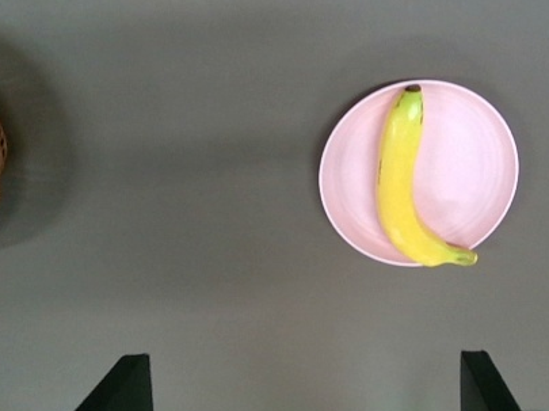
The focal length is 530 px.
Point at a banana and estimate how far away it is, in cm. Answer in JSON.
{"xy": [401, 223], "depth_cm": 52.0}
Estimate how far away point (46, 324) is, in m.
0.602
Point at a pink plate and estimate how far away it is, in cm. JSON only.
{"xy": [465, 182], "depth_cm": 53.7}
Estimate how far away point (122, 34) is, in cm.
48.6
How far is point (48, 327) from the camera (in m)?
0.604
